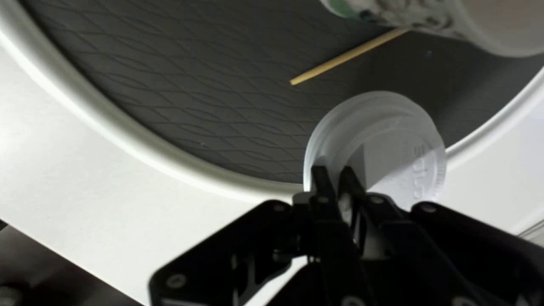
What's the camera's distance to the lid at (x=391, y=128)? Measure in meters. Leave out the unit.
0.162

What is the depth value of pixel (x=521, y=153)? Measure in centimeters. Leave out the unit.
32.4

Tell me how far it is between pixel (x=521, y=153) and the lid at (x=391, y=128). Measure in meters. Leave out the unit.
0.254

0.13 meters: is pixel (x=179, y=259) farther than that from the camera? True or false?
false

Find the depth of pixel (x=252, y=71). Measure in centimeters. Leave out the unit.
19.4

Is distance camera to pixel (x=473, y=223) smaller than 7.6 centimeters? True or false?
false

